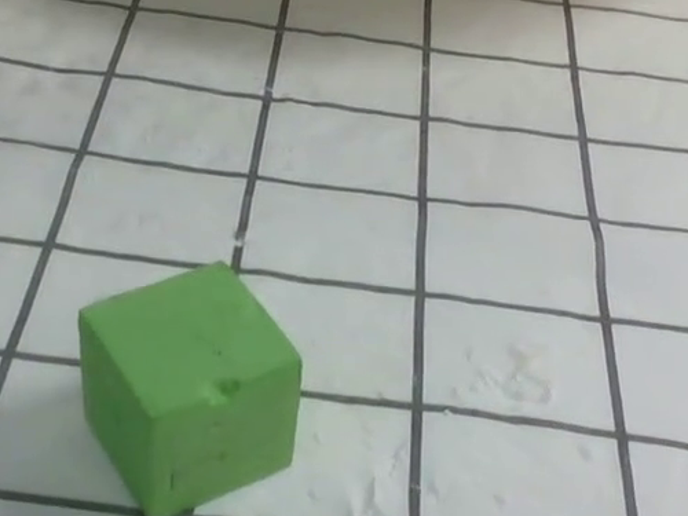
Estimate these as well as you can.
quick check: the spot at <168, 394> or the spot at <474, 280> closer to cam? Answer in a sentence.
The closer one is the spot at <168, 394>.
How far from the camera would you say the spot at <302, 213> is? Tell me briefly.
Somewhere near 33.8 centimetres.
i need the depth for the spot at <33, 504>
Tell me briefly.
Close to 25.4 centimetres.
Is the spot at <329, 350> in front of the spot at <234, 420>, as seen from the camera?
no
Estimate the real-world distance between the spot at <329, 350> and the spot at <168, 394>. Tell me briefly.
About 7.1 centimetres.
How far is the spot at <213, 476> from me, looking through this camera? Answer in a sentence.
The spot at <213, 476> sits about 25.4 centimetres away.
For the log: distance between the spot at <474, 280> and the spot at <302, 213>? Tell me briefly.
Roughly 5.0 centimetres in a straight line.
